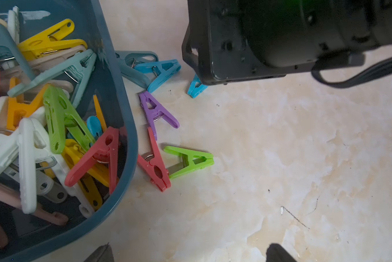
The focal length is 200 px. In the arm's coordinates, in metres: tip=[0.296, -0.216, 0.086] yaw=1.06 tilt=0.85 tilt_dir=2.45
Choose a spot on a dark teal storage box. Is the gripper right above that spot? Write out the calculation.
Dark teal storage box: pixel (129, 130)
Where the gripper would land: (167, 246)
Gap right in the image ≈ -0.033 m
Gap up in the image ≈ 0.064 m
Image right, in the arm's axes = (cos(yaw), sin(yaw)) = (cos(1.06), sin(1.06)) = (0.489, 0.872)
Image up, in the arm's axes = (-sin(yaw), cos(yaw)) = (-0.872, 0.489)
Move = gap right * image right + gap up * image up = -0.033 * (0.489, 0.872) + 0.064 * (-0.872, 0.489) = (-0.072, 0.003) m
Target = tip + move = (0.296, -0.216) + (-0.072, 0.003) = (0.224, -0.213) m
Distance to move = sqrt((-0.072)^2 + 0.003^2) = 0.072 m
Lined up (within 0.02 m)? 0.072 >= 0.02, so no
